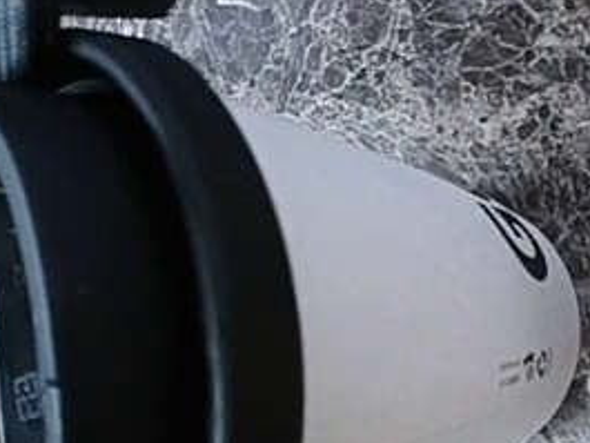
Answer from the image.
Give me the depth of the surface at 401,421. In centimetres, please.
9.0

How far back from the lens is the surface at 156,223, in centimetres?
7.4

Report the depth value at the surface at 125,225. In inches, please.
2.8

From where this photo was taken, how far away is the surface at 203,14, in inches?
10.0

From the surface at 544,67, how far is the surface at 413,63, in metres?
0.037

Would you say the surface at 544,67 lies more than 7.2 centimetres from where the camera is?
Yes.

